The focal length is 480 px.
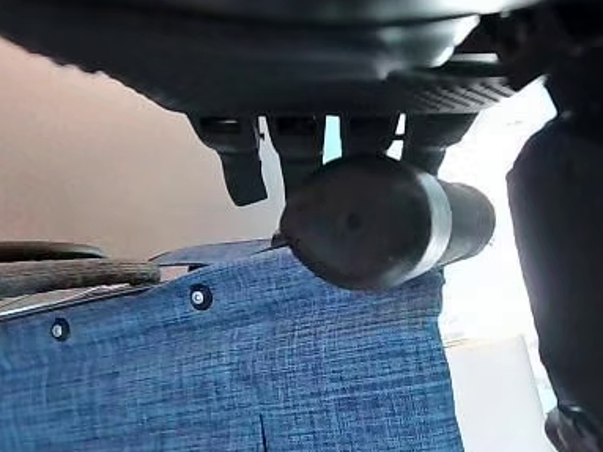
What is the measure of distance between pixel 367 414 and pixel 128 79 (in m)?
0.214

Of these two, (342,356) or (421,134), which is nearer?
(421,134)

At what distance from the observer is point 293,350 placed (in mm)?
268

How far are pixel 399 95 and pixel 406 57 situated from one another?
2.2cm

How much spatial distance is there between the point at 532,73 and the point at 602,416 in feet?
0.197

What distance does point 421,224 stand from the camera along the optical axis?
11.7 centimetres

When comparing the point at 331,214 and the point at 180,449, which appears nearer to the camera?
the point at 331,214

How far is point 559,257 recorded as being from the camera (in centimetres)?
7.4

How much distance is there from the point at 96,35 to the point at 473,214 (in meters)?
0.107

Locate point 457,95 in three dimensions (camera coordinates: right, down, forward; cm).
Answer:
(3.0, -2.5, 9.2)

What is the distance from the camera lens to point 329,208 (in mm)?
122

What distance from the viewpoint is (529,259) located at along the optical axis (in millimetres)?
81

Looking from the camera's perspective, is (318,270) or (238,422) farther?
(238,422)

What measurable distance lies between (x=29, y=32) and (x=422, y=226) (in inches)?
3.36

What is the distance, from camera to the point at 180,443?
29.7cm

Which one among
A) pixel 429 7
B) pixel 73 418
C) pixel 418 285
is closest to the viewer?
pixel 429 7

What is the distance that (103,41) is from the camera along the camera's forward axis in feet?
0.217

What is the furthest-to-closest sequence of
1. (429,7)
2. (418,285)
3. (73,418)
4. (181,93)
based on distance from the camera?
1. (73,418)
2. (418,285)
3. (181,93)
4. (429,7)

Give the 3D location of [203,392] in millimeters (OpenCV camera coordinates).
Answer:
(-61, 105, 294)

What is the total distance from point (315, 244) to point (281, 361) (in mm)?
164

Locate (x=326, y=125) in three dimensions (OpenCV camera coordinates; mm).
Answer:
(7, -26, 126)

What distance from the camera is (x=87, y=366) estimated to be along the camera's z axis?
0.339 metres

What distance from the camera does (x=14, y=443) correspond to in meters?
0.369
